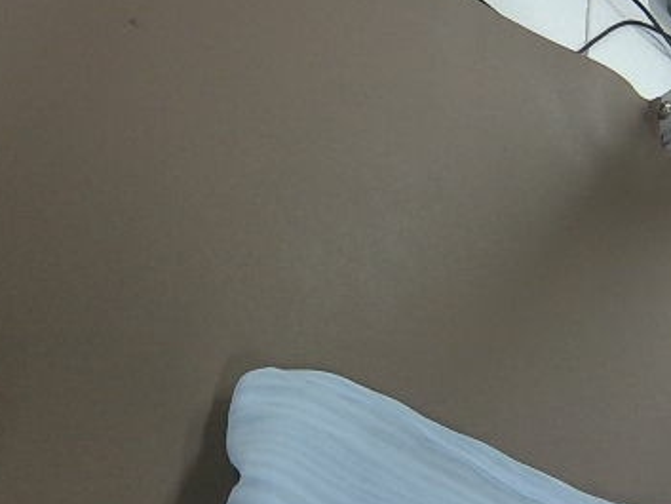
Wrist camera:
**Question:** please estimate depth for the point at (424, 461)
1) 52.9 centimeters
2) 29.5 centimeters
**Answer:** 2

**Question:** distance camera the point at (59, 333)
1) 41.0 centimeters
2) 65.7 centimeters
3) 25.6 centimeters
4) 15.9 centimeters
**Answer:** 3

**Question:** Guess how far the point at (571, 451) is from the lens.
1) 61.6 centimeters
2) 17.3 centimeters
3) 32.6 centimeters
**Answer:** 3

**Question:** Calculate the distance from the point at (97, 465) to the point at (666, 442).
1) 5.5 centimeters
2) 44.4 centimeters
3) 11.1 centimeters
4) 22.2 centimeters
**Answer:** 4

